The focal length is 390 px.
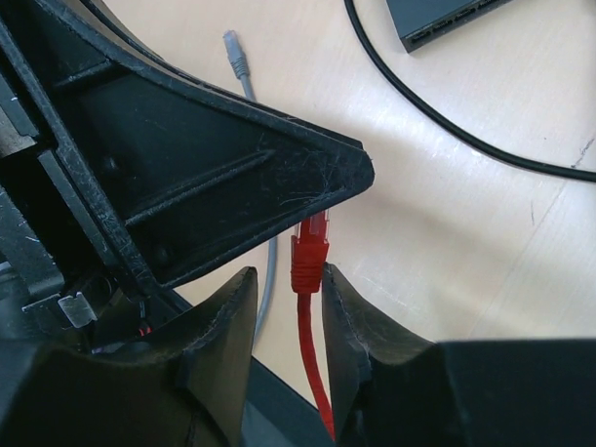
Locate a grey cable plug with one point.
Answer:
(236, 55)

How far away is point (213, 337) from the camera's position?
0.264 feet

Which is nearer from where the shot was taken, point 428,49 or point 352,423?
point 352,423

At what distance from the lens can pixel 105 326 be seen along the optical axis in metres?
0.346

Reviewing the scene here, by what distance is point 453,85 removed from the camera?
0.853 ft

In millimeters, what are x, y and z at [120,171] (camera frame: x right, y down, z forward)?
(-50, -15, 108)

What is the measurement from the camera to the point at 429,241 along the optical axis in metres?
0.268

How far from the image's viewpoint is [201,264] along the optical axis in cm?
11.6

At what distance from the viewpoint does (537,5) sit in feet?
0.774

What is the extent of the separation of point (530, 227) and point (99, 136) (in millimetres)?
242

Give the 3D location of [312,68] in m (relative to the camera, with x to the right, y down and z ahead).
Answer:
(0.012, -0.124, 0.309)

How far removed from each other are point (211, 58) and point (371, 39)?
155mm

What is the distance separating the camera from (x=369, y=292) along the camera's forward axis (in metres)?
0.289

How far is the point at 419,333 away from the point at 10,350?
0.270 m

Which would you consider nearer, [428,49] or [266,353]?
[428,49]

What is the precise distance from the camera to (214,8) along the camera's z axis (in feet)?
1.170

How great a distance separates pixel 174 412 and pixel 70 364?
0.024 metres

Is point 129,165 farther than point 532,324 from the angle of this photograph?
No
